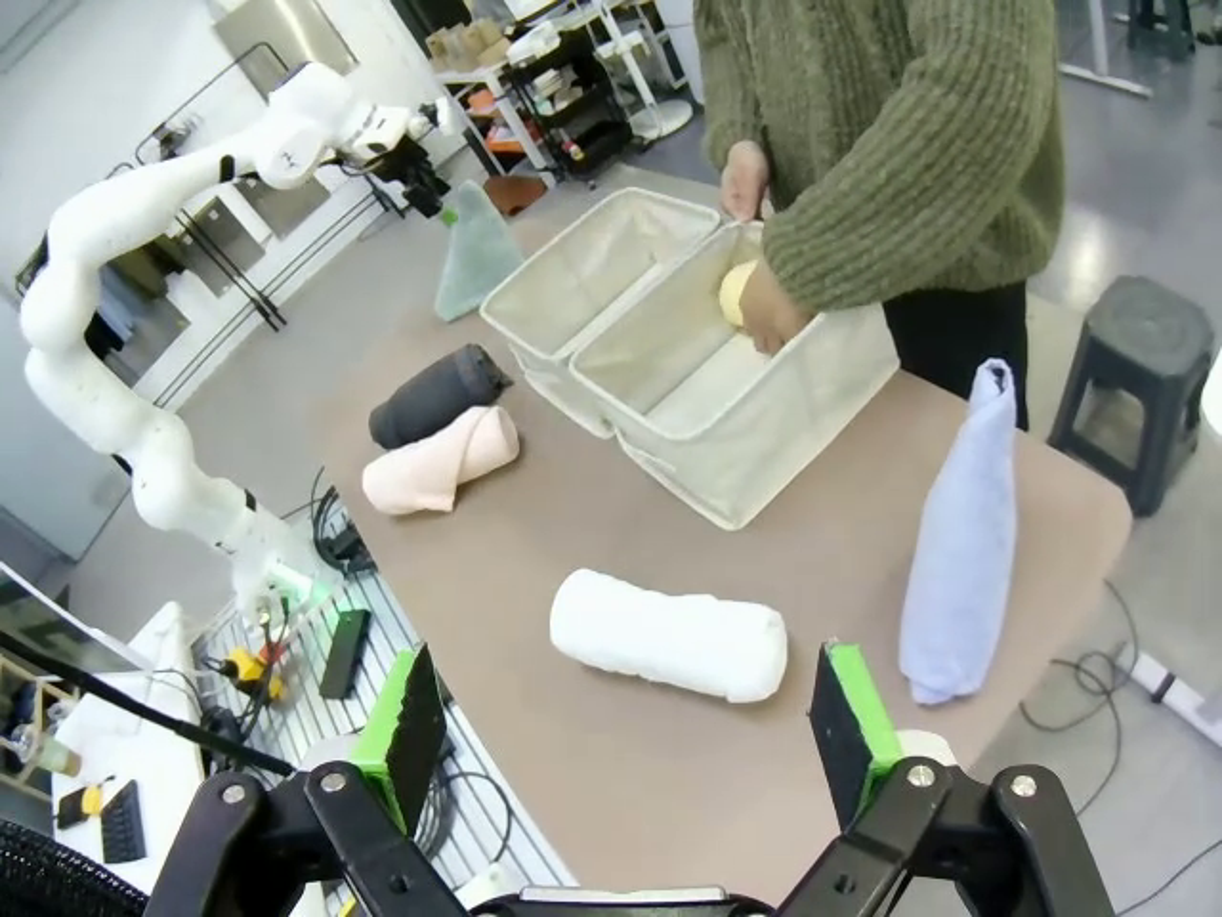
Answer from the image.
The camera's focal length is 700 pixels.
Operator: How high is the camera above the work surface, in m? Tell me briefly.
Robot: It's 0.579 metres up.
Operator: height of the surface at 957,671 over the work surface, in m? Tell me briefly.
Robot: It's 0.035 metres up.
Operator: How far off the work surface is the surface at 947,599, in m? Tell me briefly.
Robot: It's 0.076 metres up.
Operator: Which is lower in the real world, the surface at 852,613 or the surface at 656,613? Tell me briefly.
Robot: The surface at 852,613 is lower.
